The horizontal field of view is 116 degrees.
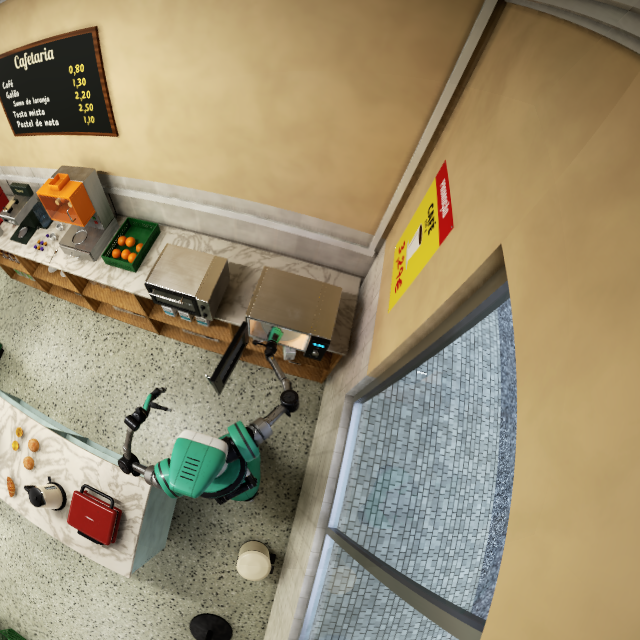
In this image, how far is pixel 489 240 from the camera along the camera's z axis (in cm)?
67.0

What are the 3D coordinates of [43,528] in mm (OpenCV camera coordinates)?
(-1701, 1283, 1108)

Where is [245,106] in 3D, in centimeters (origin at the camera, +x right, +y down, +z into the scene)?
(-36.5, -104.6, 128.3)

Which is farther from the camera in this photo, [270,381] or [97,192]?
[270,381]

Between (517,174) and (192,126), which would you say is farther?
(192,126)

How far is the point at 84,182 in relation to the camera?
1.54 metres

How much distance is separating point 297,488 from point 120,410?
5.552 ft

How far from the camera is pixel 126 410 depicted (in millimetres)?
2367

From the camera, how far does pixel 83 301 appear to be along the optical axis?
260.2cm

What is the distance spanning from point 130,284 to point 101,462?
1.21 m

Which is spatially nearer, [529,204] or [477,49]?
[529,204]

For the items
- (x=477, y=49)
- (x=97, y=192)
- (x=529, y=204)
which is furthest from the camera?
(x=97, y=192)

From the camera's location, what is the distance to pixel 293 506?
7.563 ft

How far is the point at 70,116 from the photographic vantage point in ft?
4.27

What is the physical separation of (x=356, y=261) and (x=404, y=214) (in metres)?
0.63

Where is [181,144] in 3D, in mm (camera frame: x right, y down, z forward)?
(-806, -1021, 1530)

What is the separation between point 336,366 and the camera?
8.191 feet

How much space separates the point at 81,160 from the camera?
167.2 cm

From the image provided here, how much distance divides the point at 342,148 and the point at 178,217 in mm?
1359

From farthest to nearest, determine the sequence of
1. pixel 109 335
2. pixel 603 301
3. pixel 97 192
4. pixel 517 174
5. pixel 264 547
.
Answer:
pixel 109 335
pixel 264 547
pixel 97 192
pixel 517 174
pixel 603 301

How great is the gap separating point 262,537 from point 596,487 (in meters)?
2.60

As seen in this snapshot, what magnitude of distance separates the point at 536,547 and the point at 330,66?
159.9cm

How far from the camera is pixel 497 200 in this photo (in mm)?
658
